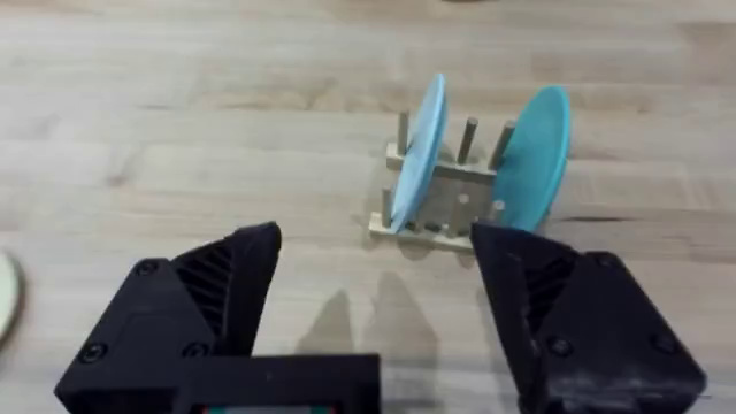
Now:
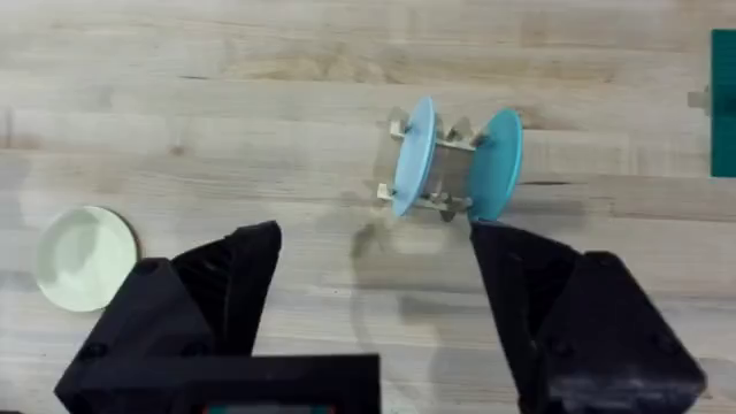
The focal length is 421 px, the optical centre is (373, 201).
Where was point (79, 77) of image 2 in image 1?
[24, 107]
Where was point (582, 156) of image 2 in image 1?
[633, 188]
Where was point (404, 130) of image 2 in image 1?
[402, 151]
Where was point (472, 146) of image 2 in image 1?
[491, 170]
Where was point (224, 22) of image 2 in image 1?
[204, 59]
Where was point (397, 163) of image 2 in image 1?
[395, 196]
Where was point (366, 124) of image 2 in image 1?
[356, 153]
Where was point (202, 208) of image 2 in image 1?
[128, 250]
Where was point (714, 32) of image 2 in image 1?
out of view
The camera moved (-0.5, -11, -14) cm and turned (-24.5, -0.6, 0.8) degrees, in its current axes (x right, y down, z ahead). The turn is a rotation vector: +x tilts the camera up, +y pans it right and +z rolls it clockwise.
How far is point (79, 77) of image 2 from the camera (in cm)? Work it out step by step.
In image 1: (24, 107)
Lens distortion: small
Corrected for the turn = (24, 107) rotated by (24.5, 0.6, -0.8) degrees = (-46, -108)
Parallax in y = -108 − 77 = -185 px
Pixels from centre = -108 − 201 = -309 px
Depth = (focal length × move down − pixels from centre × move ahead) ÷ parallax = (421 × (-11) − (-309) × (-14)) ÷ (-185) = (-4631 − 4326) ÷ (-185) = -8957 ÷ (-185) = 48.4 cm
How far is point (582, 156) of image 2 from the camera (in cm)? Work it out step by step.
In image 1: (633, 188)
Lens distortion: small
Corrected for the turn = (633, 188) rotated by (24.5, 0.6, -0.8) degrees = (669, -12)
Parallax in y = -12 − 156 = -168 px
Pixels from centre = -12 − 201 = -213 px
Depth = (focal length × move down − pixels from centre × move ahead) ÷ parallax = (421 × (-11) − (-213) × (-14)) ÷ (-168) = (-4631 − 2982) ÷ (-168) = -7613 ÷ (-168) = 45.3 cm
